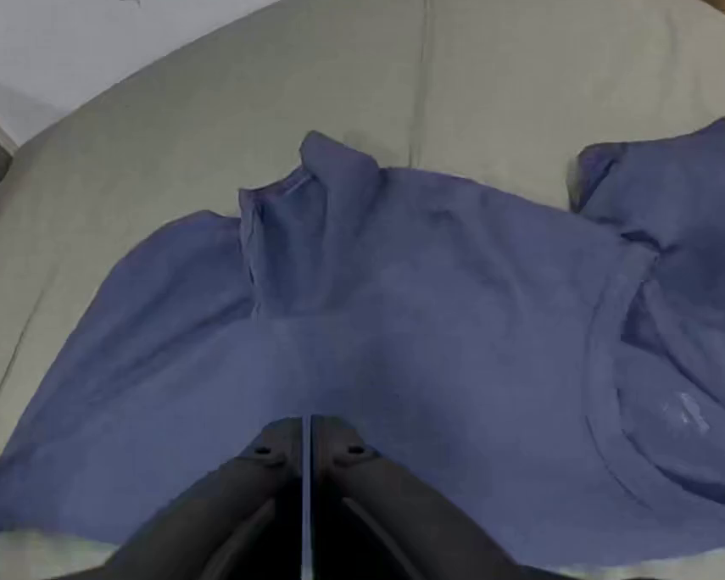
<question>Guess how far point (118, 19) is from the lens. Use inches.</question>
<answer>34.5</answer>
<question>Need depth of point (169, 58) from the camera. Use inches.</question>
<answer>36.7</answer>
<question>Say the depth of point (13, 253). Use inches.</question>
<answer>26.2</answer>
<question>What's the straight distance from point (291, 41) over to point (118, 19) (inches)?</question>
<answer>20.2</answer>
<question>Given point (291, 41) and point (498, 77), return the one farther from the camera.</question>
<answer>point (291, 41)</answer>
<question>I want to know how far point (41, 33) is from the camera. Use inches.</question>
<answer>34.0</answer>
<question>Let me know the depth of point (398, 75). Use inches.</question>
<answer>20.6</answer>
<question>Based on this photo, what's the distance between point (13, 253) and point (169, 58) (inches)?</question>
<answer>22.1</answer>
